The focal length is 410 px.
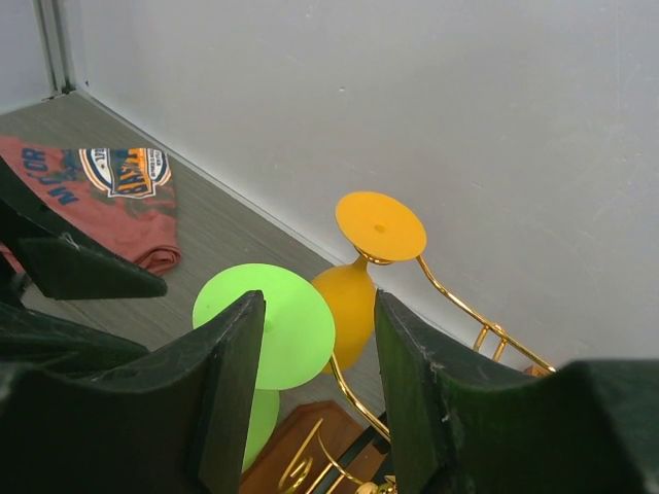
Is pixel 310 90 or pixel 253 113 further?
pixel 253 113

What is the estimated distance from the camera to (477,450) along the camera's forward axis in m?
0.06

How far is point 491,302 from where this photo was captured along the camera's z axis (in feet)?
1.81

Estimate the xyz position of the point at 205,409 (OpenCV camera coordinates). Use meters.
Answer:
(-0.023, 0.031, 0.079)

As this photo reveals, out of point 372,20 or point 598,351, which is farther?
point 598,351

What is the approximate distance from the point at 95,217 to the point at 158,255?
10.5 cm

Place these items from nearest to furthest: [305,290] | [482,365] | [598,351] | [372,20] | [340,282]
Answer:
1. [482,365]
2. [305,290]
3. [340,282]
4. [372,20]
5. [598,351]

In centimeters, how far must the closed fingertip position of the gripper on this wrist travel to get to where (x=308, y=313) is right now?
7.4

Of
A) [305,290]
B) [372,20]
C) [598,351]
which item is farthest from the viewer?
[598,351]

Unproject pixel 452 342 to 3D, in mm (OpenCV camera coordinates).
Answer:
(30, 21, 94)

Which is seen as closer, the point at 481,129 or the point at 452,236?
the point at 481,129

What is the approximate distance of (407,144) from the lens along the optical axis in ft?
1.59

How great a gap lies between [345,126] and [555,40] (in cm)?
23.7

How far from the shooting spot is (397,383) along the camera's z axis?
0.10 meters

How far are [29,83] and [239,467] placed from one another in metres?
0.81

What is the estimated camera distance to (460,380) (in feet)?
0.22

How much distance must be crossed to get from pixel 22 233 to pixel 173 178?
43.2 centimetres

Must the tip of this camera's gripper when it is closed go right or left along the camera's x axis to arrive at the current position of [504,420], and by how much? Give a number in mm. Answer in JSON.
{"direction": "right", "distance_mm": 24}

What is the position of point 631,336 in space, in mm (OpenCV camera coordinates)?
(371, 102, 482)

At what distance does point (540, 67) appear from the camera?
0.38 meters

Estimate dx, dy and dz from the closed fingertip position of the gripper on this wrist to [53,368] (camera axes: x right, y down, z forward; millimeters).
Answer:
(-136, 42, 54)

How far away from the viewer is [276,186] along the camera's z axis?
62.3cm

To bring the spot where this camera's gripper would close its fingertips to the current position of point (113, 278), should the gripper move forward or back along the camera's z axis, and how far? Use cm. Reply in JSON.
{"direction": "forward", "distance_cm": 9.6}

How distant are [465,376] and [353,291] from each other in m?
0.28

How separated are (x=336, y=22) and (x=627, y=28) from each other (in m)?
0.27

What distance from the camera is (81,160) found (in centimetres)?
57.4

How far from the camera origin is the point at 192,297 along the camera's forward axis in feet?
1.66
